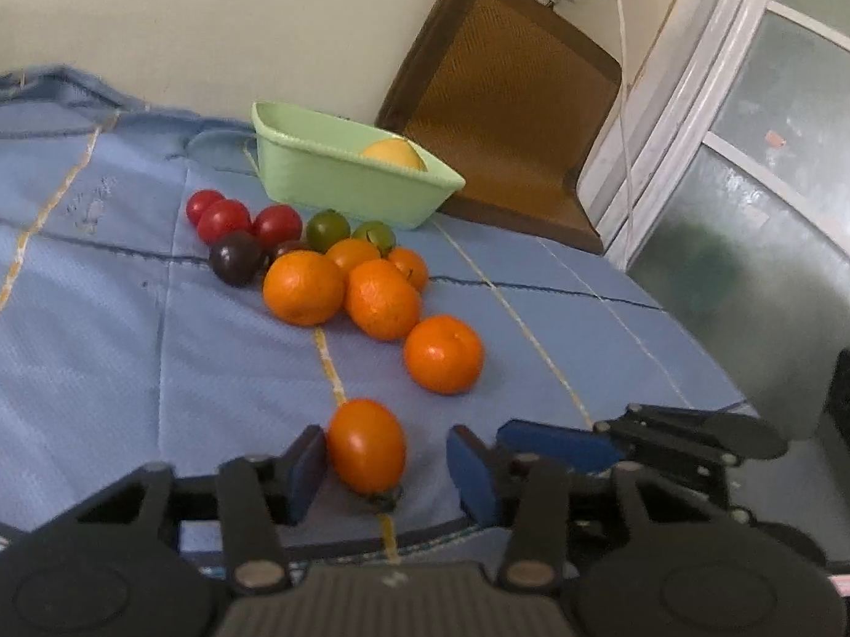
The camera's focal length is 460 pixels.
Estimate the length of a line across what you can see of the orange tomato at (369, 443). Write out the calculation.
Real size ≈ 3.1 cm
Edge pixels: (348, 489), (386, 407)
Size in pixels = √((386 - 348)² + (489 - 407)²) = 90 px
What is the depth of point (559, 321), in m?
0.34
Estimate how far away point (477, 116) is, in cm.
52.0
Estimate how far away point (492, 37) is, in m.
0.44
